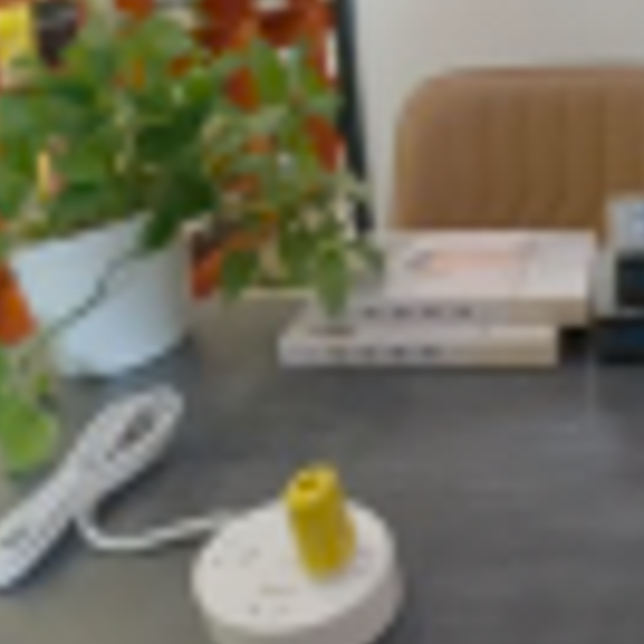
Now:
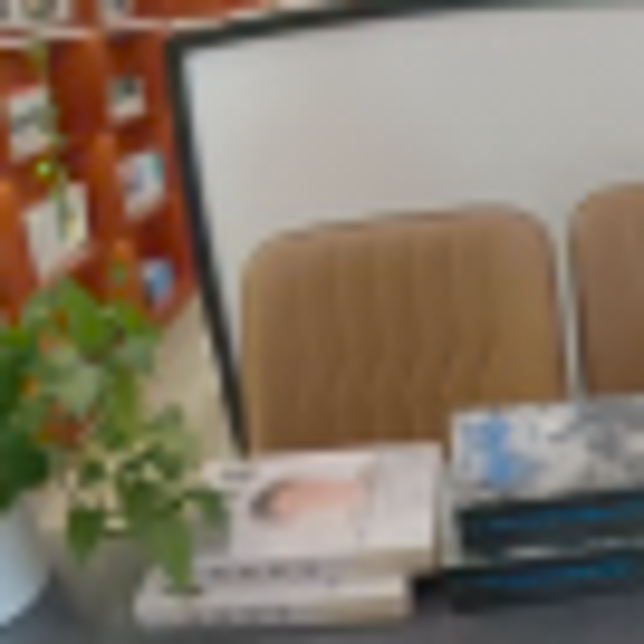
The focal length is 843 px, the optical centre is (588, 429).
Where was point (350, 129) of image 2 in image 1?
[507, 6]
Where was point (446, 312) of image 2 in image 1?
[597, 156]
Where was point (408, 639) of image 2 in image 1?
[553, 381]
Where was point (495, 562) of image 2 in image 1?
out of view
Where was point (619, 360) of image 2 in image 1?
out of view
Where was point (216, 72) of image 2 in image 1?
out of view
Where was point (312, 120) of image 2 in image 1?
out of view
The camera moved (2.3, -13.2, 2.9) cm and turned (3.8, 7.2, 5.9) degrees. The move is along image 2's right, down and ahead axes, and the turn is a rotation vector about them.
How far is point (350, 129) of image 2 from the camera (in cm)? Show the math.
Same point in image 1: (507, 6)
Lens distortion: too large to triangulate
Depth by eye ≈ 148.5 cm
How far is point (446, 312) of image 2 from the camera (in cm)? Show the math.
Same point in image 1: (597, 156)
Lens distortion: too large to triangulate
Depth by eye ≈ 104.6 cm
